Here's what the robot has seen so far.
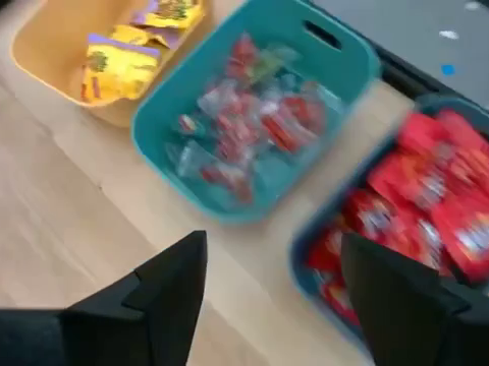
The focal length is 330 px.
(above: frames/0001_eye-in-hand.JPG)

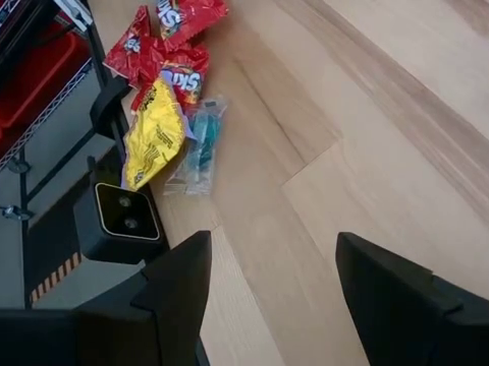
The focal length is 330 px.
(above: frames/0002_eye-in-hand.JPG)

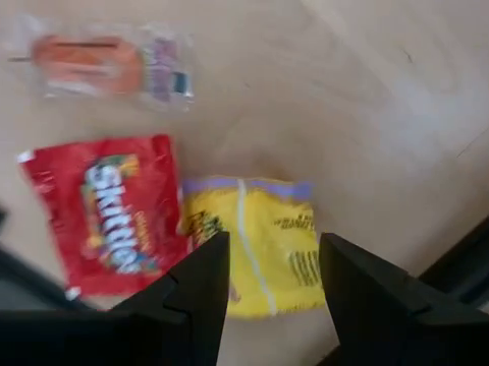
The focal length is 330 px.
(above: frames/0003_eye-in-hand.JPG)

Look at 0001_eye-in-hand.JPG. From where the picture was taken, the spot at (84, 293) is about 33.0 centimetres away.
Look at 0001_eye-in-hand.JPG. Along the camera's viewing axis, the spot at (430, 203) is 26.4 centimetres out.
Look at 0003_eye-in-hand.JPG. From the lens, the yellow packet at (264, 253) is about 15.0 centimetres away.
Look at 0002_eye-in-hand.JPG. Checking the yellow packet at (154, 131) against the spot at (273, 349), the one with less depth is the spot at (273, 349).
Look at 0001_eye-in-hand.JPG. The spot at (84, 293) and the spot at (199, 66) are 25.3 centimetres apart.
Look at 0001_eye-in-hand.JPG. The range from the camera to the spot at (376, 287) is 8.3 centimetres.
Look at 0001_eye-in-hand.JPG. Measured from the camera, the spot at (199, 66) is 31.7 centimetres away.
